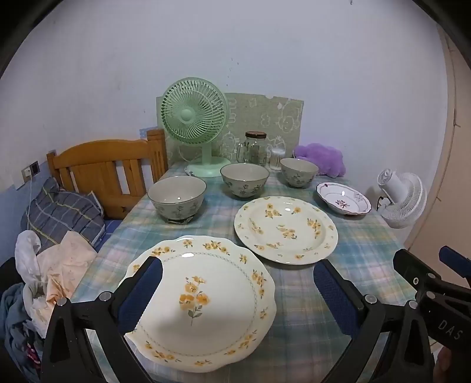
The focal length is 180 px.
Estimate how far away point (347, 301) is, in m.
0.064
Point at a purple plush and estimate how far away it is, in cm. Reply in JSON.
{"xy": [327, 158], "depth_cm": 62.2}
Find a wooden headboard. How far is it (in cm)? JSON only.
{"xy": [92, 161], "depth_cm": 70.5}
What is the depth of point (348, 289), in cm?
7.0
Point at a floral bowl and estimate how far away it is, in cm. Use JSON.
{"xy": [246, 173], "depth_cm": 50.6}
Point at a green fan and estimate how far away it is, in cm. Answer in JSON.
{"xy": [192, 110], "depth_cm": 43.6}
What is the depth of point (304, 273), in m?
0.277
